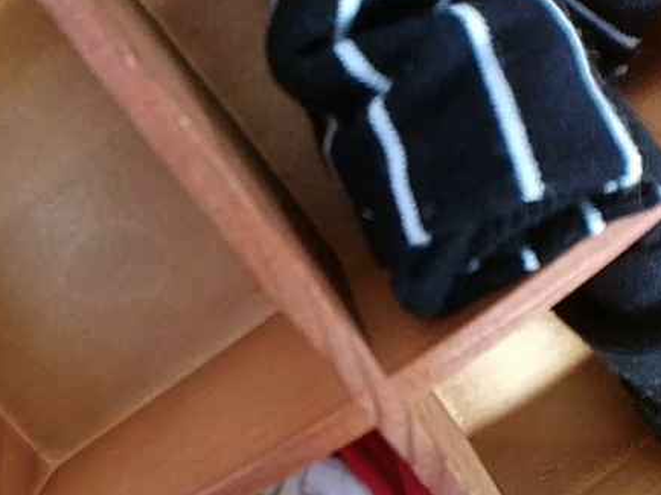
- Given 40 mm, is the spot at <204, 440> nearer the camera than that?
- no
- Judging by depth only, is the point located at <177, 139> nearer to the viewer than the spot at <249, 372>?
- yes
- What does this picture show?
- It shows a close-up of a divided wooden organizer holding a black and white striped fabric item, with other fabric pieces partly in view.
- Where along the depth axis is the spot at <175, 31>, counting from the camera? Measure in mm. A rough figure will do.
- 83 mm
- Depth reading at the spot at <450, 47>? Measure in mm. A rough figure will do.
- 46 mm
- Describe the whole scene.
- A wooden organizer with crossing dividers is seen close up and at an angle. A folded black fabric item with white stripes, which looks like a sock, sits in one compartment, and the compartment on the left is empty. Red and whitish fabric shows at the bottom edge, and more dark fabric is on the right.
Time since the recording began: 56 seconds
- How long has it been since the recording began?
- It has been 56 seconds since the recording began.
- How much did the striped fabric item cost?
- I can't tell its price from the photo.
